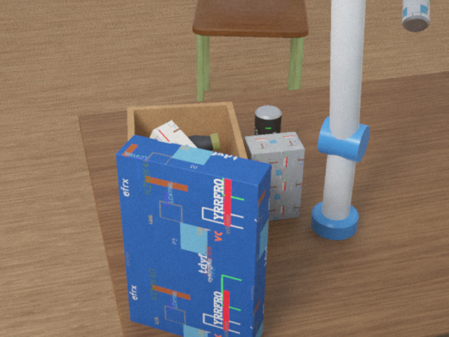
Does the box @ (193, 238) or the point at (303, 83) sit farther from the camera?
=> the point at (303, 83)
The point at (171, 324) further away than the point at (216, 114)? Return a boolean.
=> false
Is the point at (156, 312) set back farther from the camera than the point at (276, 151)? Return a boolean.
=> false
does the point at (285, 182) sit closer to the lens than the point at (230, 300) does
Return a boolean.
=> false
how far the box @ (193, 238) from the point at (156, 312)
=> 18cm
